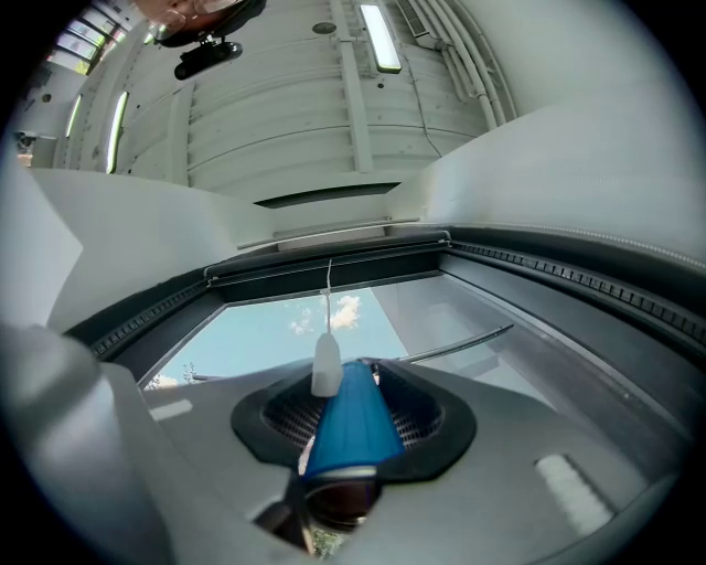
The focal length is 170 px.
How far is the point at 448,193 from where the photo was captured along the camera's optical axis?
0.457m

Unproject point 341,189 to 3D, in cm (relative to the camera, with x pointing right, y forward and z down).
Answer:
(-10.7, 115.3, -66.3)

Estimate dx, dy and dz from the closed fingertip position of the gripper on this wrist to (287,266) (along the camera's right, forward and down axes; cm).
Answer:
(-15.5, 27.2, -8.1)

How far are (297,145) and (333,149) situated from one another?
0.314m

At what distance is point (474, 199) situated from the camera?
35.8 cm

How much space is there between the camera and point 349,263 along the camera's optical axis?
0.381 meters

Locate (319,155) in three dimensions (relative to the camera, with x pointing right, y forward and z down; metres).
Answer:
(-0.306, 1.196, -1.034)

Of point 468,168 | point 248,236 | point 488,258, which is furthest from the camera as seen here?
point 248,236

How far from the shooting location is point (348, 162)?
124.0 centimetres

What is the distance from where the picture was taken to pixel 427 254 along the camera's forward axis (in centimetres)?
41.9

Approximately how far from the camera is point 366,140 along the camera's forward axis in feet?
3.417

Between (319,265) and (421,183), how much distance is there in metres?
0.538

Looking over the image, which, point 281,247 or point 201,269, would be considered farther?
point 281,247

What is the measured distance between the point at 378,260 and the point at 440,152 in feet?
5.441

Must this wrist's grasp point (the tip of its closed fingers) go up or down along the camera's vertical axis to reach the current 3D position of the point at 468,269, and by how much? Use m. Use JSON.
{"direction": "up", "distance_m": 0.073}

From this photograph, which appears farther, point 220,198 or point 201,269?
point 220,198

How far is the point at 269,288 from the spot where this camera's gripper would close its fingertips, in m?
0.362

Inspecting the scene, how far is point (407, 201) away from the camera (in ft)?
2.490

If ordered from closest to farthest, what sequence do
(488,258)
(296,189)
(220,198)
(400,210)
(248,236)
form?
(488,258)
(220,198)
(248,236)
(400,210)
(296,189)

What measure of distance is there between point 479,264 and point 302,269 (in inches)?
15.22

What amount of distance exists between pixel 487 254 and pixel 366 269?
0.269m

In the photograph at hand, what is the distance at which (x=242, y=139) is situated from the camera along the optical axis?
3.438 ft

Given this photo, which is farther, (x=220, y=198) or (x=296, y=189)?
(x=296, y=189)

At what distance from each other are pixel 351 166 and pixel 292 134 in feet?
1.934

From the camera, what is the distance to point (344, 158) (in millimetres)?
1227

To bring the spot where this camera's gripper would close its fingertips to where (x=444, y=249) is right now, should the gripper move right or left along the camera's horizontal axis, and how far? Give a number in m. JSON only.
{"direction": "right", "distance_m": 0.242}

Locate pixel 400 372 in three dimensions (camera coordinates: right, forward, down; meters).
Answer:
(0.025, 0.083, 0.051)
